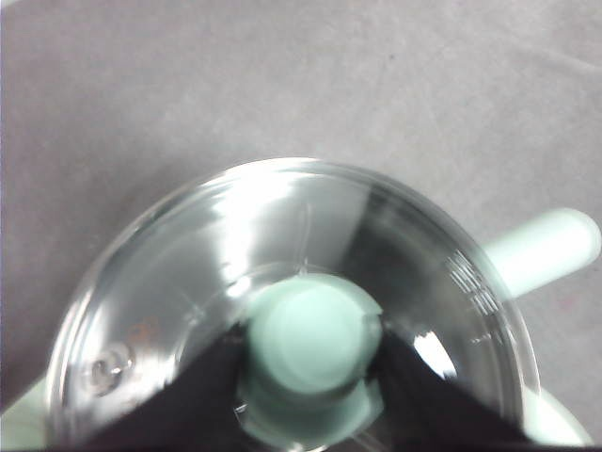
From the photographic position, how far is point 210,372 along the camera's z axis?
89 millimetres

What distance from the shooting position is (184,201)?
0.178 m

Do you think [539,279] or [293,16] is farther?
[293,16]

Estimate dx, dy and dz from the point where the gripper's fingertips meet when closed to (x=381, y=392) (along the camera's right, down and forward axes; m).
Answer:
(0.016, 0.008, -0.025)

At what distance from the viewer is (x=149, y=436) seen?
0.070 m

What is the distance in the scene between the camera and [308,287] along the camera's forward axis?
119 millimetres

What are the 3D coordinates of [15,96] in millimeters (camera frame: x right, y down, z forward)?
(-235, -104, 344)

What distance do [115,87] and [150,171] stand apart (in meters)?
0.089

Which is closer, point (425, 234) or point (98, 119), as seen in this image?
point (425, 234)

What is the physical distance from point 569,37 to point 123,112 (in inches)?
17.65

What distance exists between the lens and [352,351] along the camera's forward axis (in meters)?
0.112

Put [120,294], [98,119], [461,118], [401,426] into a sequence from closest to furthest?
[401,426] < [120,294] < [98,119] < [461,118]

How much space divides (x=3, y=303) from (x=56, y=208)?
0.237 feet

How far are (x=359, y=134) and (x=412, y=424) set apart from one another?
1.028 ft

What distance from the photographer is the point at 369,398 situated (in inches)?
4.65

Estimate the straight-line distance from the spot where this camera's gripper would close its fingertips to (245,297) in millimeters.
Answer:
75

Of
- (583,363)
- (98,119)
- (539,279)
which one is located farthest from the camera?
(98,119)

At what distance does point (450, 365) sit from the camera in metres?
0.168

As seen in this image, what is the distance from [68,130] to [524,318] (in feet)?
1.232

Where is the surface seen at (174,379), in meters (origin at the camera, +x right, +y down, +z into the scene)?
(-0.027, 0.031, 0.087)

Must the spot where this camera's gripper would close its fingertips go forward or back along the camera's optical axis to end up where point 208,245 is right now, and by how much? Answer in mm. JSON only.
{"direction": "forward", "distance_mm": 63}

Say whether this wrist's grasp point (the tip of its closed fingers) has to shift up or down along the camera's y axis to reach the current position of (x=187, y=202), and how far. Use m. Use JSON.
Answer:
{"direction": "up", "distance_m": 0.039}

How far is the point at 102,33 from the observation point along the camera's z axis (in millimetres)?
381

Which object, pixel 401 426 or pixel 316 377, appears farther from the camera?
pixel 316 377

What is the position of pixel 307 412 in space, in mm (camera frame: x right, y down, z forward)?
(0, 50, 114)

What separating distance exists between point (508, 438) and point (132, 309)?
0.144 m

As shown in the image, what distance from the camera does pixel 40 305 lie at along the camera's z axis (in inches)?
11.02
